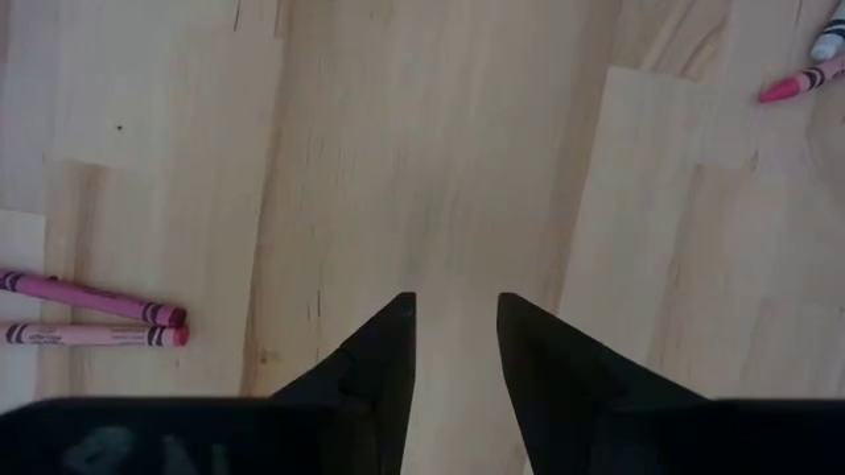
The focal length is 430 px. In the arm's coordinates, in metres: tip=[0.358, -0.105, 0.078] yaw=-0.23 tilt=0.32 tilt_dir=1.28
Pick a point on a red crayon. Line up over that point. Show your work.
Red crayon: pixel (802, 83)
Spot straight below the gripper: (445, 277)
Offset right in the picture: about 0.149 m
Offset up in the picture: about 0.081 m
Picture right, in the arm's axes = (cos(yaw), sin(yaw)) = (cos(-0.23), sin(-0.23)) = (0.974, -0.228)
Picture up, in the arm's axes = (-sin(yaw), cos(yaw)) = (0.228, 0.974)
Move = offset right * picture right + offset up * picture up = 0.149 * (0.974, -0.228) + 0.081 * (0.228, 0.974) = (0.164, 0.045) m
New position = tip + move = (0.358, -0.105) + (0.164, 0.045) = (0.522, -0.060) m
Distance to move = sqrt(0.164^2 + 0.045^2) = 0.170 m
Lined up before moving (within 0.02 m)? 0.170 >= 0.02, so no
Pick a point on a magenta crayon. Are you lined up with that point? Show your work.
Magenta crayon: pixel (165, 316)
Spot straight below the gripper: (445, 277)
Offset right in the picture: about -0.123 m
Offset up in the picture: about -0.015 m
Picture right, in the arm's axes = (cos(yaw), sin(yaw)) = (cos(-0.23), sin(-0.23)) = (0.974, -0.228)
Picture up, in the arm's axes = (-sin(yaw), cos(yaw)) = (0.228, 0.974)
Move = offset right * picture right + offset up * picture up = -0.123 * (0.974, -0.228) + (-0.015) * (0.228, 0.974) = (-0.123, 0.013) m
New position = tip + move = (0.358, -0.105) + (-0.123, 0.013) = (0.235, -0.092) m
Distance to move = sqrt((-0.123)^2 + 0.013^2) = 0.124 m
Lined up (within 0.02 m)? 0.124 >= 0.02, so no
